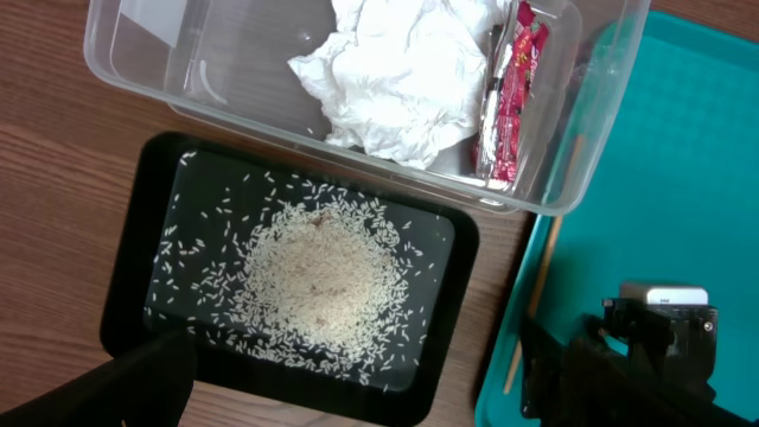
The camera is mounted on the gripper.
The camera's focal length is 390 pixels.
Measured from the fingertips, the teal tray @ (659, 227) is three hundred fifty-seven millimetres away.
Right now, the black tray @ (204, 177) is two hundred eighty-six millimetres from the gripper tips.
